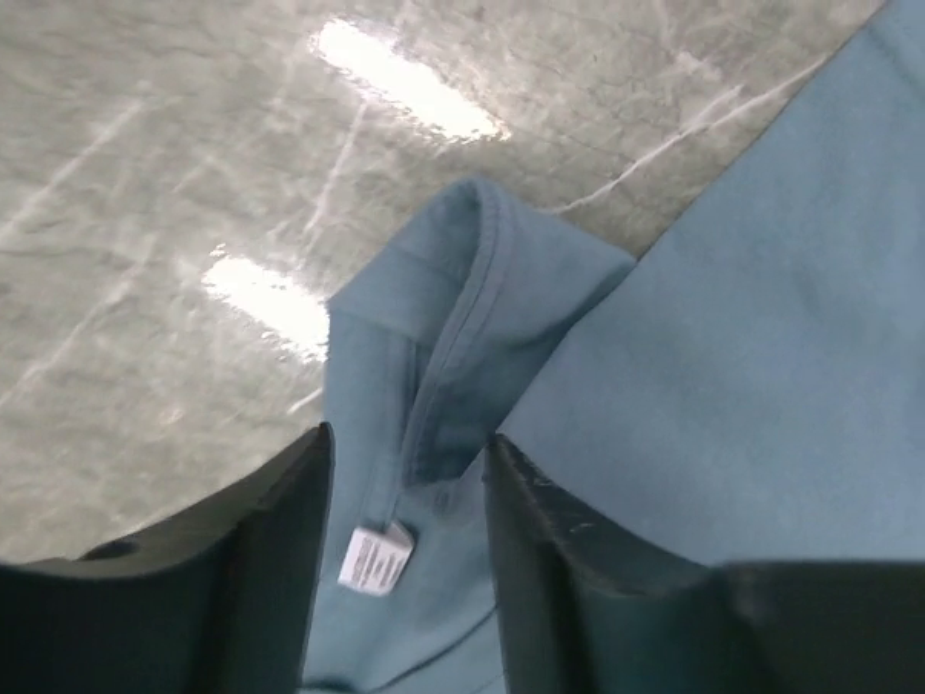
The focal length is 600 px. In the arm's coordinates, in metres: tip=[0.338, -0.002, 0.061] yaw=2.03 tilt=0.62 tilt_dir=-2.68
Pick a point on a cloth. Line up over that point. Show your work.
Cloth: at (721, 392)
Spot straight below the gripper: (413, 401)
Offset right in the picture ≈ 0.097 m
Offset up in the picture ≈ 0.001 m
Picture right, in the arm's axes = (cos(yaw), sin(yaw)) = (cos(2.03), sin(2.03)) = (-0.443, 0.896)
Picture up, in the arm's axes = (-sin(yaw), cos(yaw)) = (-0.896, -0.443)
Move = offset right × picture right + offset up × picture up = 0.097 × (-0.443, 0.896) + 0.001 × (-0.896, -0.443) = (-0.044, 0.086) m
Target = tip + move = (0.338, -0.002) + (-0.044, 0.086) = (0.294, 0.084) m
Length of the move = √((-0.044)² + 0.086²) = 0.097 m
Lined up before moving (within 0.02 m)? 0.097 ≥ 0.02, so no
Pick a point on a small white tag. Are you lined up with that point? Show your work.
Small white tag: at (378, 556)
Spot straight below the gripper: (413, 401)
Offset right in the picture ≈ -0.013 m
Offset up in the picture ≈ -0.060 m
Picture right, in the arm's axes = (cos(yaw), sin(yaw)) = (cos(2.03), sin(2.03)) = (-0.443, 0.896)
Picture up, in the arm's axes = (-sin(yaw), cos(yaw)) = (-0.896, -0.443)
Move = offset right × picture right + offset up × picture up = -0.013 × (-0.443, 0.896) + (-0.060) × (-0.896, -0.443) = (0.060, 0.015) m
Target = tip + move = (0.338, -0.002) + (0.060, 0.015) = (0.398, 0.013) m
Length of the move = √(0.060² + 0.015²) = 0.062 m
Lined up (within 0.02 m)? 0.062 ≥ 0.02, so no
